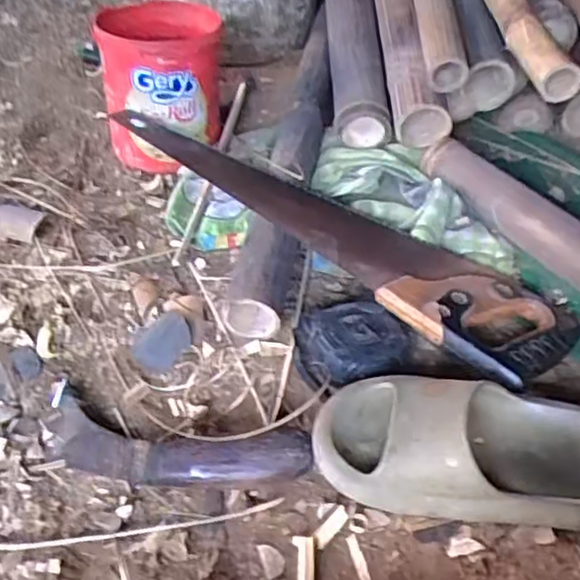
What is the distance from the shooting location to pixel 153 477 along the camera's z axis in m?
0.493

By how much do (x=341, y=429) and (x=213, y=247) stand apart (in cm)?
25.5

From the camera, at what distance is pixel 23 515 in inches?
18.90

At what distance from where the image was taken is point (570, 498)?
45.9 cm

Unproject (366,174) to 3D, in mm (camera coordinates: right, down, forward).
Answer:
(81, -123, 714)

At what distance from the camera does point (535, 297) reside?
0.610 meters

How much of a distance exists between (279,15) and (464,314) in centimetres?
55.5

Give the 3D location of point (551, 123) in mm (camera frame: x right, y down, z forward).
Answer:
(334, -213, 856)

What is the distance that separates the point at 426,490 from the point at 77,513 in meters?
0.255

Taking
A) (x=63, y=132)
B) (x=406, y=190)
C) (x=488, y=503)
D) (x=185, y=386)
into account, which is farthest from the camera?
(x=63, y=132)

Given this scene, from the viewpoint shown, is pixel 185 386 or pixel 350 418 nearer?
pixel 350 418

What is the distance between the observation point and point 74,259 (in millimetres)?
650

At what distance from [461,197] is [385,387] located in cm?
26.6

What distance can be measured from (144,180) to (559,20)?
1.622 ft

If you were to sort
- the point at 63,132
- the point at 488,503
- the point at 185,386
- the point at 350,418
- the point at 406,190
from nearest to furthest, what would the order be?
the point at 488,503
the point at 350,418
the point at 185,386
the point at 406,190
the point at 63,132

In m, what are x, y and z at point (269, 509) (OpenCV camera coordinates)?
(-0.015, 0.163, 0.491)

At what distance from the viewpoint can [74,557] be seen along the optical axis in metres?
0.462

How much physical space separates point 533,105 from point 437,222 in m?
0.275

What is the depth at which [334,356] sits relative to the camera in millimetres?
543

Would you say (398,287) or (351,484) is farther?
(398,287)

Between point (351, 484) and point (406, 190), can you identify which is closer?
point (351, 484)

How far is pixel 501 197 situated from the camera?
2.151ft

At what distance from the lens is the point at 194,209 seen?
0.711 meters
